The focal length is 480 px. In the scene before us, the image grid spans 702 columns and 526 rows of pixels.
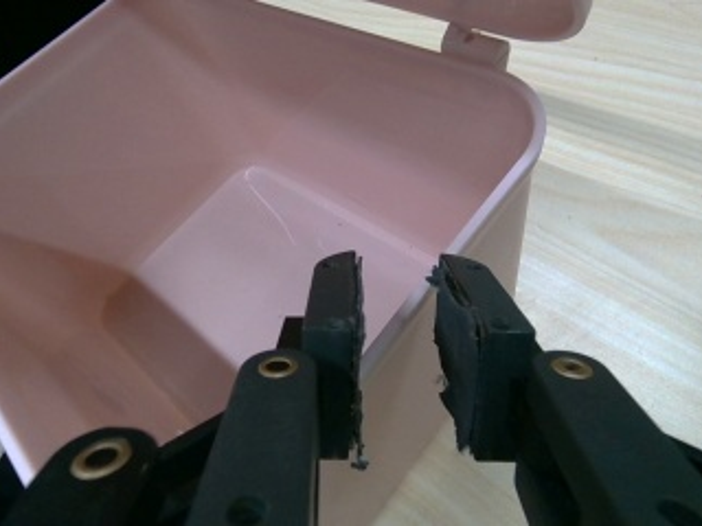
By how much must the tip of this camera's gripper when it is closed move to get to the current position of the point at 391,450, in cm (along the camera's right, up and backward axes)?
(0.4, -5.7, -4.8)

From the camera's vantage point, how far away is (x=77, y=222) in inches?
10.17

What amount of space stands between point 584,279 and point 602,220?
0.037 metres

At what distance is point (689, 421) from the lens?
192mm

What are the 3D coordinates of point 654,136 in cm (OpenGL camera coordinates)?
(17.2, 7.1, -26.5)

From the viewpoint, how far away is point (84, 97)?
0.232 m

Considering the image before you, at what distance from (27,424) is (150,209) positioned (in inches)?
7.92

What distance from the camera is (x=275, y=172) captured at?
312 millimetres

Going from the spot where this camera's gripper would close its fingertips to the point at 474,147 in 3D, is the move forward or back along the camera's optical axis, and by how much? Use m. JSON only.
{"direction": "forward", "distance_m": 0.066}

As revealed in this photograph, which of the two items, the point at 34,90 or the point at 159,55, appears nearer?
the point at 34,90

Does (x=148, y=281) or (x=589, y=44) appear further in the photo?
(x=589, y=44)

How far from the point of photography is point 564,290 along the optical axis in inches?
9.16

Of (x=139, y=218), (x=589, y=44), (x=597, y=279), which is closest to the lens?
(x=597, y=279)

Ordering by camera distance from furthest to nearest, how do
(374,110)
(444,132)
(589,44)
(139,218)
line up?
(589,44) > (139,218) > (374,110) > (444,132)

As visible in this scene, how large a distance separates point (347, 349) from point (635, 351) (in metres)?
0.189

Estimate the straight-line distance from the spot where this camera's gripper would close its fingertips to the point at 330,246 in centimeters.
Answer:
16.5

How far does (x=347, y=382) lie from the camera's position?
7.5cm

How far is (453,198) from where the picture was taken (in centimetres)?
21.4

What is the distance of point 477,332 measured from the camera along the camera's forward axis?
0.241 feet

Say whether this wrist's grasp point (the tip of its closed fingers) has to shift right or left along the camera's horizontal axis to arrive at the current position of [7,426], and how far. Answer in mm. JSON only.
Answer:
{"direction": "left", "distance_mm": 79}

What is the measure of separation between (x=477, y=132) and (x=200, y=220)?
0.198 m

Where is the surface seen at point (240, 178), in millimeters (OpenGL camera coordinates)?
(-73, 56, -318)

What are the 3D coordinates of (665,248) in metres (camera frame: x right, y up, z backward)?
(0.155, 0.007, -0.231)

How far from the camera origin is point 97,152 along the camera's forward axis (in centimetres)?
24.8

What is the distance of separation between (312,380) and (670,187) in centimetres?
25.7

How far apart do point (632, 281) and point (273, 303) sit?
183 millimetres

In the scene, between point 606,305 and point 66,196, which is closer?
point 606,305
